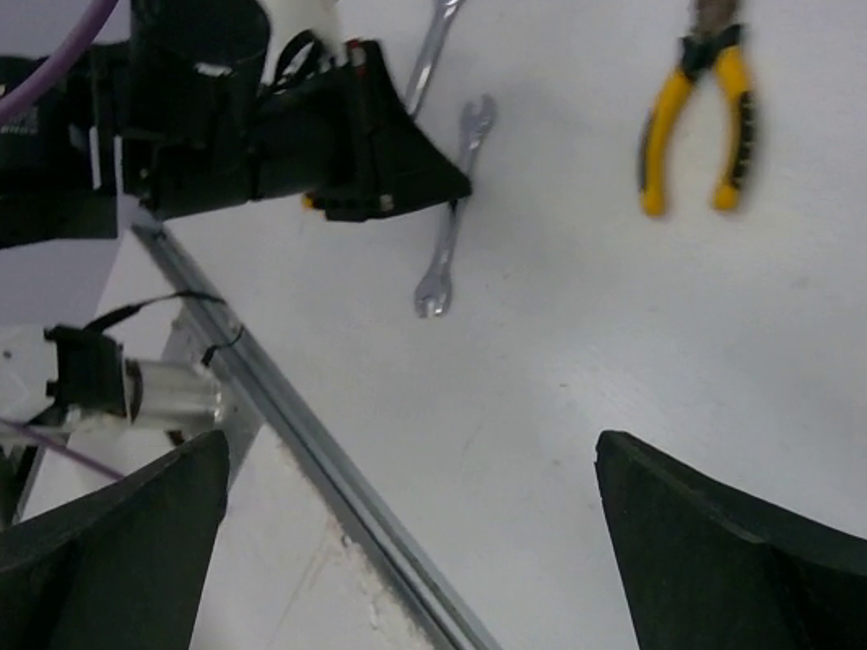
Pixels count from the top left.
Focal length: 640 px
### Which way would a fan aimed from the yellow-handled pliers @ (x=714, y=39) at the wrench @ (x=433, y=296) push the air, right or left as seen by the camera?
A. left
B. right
A

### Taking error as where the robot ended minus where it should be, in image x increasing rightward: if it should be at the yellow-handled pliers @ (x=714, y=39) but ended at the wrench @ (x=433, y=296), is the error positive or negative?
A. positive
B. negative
B

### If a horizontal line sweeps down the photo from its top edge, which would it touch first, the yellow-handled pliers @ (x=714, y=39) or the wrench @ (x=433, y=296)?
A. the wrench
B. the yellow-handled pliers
B

